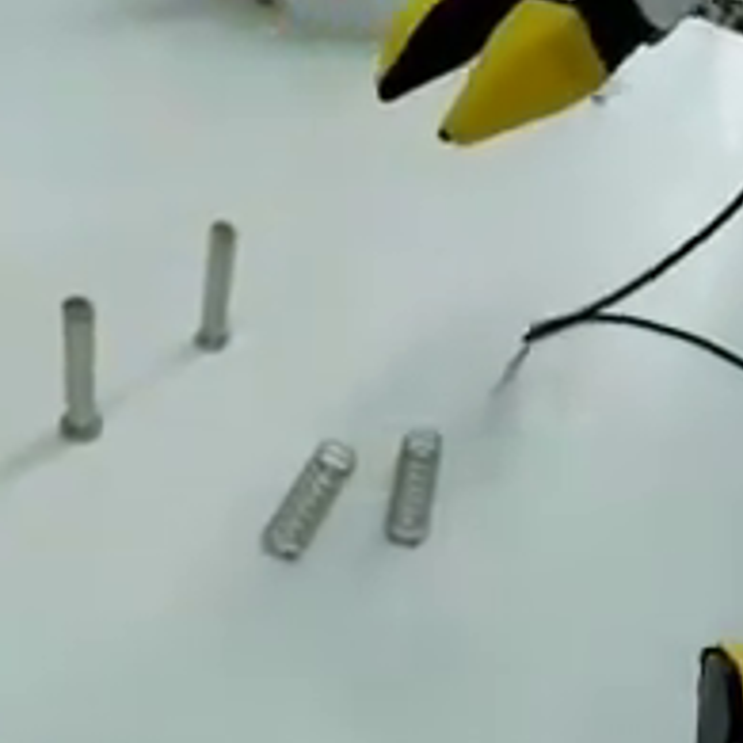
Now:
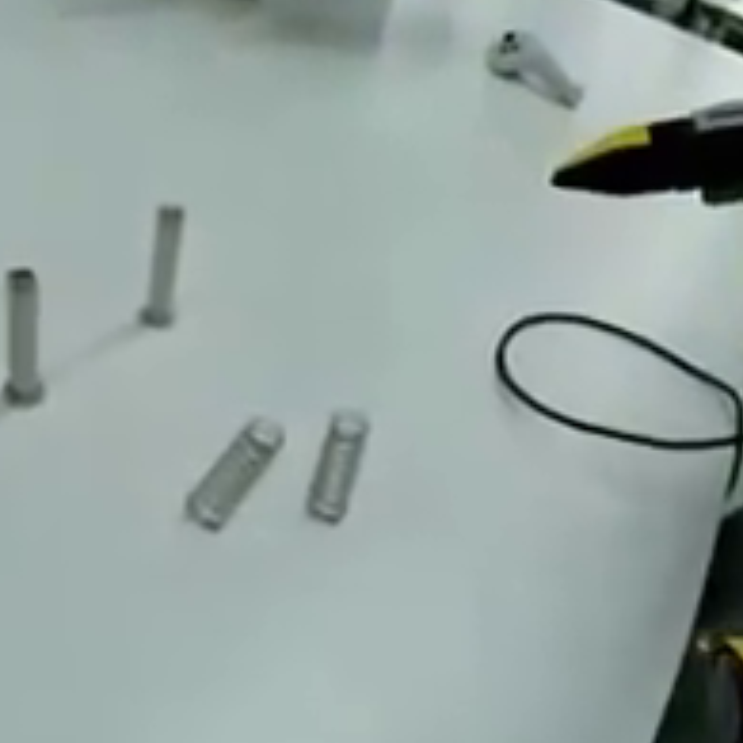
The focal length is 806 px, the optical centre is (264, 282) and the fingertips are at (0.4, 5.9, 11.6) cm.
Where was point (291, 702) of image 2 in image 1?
out of view
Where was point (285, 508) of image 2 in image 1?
[363, 534]
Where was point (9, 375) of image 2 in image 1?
[66, 409]
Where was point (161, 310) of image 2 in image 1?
[217, 331]
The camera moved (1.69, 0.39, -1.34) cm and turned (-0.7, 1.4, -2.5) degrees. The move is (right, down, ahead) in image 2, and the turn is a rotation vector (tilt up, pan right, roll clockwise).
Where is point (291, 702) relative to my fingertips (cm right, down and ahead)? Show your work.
In image 1: out of view, so can't triangulate
Depth: about 22.4 cm
Right of the camera: about 0.8 cm
Down from the camera: about 12.9 cm
Offset = (right, down, depth) - fingertips = (0.8, 12.9, 22.4) - (0.4, 5.9, 11.6) = (0.4, 7.0, 10.8) cm
Between the fingers? no
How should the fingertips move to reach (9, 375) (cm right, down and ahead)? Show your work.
In image 1: (66, 409)
Lens distortion: too large to triangulate
Depth: about 30.9 cm
Right of the camera: about -10.2 cm
Down from the camera: about 3.7 cm
Offset = (right, down, depth) - fingertips = (-10.2, 3.7, 30.9) - (0.4, 5.9, 11.6) = (-10.6, -2.2, 19.3) cm
Between the fingers? no
